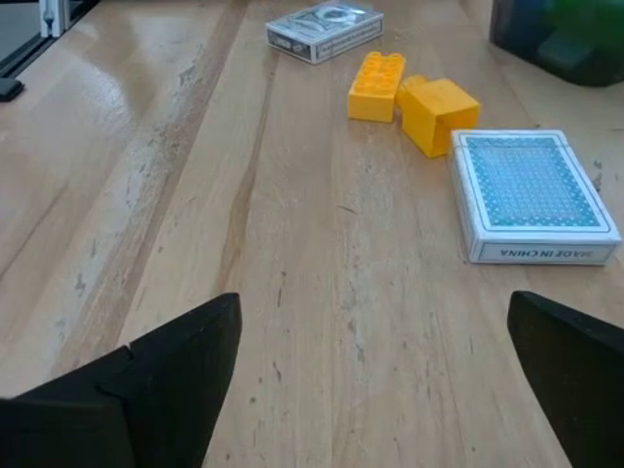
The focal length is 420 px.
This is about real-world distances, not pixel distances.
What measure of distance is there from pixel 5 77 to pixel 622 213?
0.481 meters

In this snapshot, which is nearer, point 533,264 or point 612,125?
point 533,264

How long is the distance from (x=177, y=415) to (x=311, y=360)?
0.343 ft

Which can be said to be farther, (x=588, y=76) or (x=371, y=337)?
(x=588, y=76)

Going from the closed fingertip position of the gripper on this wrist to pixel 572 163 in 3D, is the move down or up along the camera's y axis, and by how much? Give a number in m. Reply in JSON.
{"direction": "up", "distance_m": 0.058}

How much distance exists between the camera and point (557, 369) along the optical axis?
0.276 ft

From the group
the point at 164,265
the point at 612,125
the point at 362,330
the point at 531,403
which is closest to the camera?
the point at 531,403

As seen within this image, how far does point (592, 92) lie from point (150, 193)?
0.323m

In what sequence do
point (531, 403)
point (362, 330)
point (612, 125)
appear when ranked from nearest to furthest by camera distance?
point (531, 403), point (362, 330), point (612, 125)

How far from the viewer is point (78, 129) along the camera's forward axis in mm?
314

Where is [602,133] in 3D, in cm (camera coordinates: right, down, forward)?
(19.4, -6.7, 27.1)

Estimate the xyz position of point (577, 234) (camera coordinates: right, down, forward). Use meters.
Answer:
(0.122, 0.000, 0.187)

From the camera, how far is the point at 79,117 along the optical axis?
326mm

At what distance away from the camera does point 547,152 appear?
0.231 m

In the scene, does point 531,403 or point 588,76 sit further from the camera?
point 588,76

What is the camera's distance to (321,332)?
0.183 metres

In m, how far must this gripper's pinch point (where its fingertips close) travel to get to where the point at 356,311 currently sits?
0.083

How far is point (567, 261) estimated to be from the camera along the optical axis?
195mm

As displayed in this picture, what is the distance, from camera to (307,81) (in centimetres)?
34.4

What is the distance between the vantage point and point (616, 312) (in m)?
0.178

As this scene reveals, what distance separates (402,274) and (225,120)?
0.183 meters

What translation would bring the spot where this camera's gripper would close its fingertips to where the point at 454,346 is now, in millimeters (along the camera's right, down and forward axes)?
(44, 28, 65)

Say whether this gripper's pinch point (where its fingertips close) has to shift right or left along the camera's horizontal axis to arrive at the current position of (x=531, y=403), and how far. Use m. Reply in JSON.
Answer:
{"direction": "right", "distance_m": 0.067}

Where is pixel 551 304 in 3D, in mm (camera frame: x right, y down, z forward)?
(54, 16, 93)

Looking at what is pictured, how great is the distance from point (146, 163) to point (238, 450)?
7.66 inches

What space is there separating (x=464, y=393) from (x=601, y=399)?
94mm

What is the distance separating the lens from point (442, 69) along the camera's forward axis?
348 millimetres
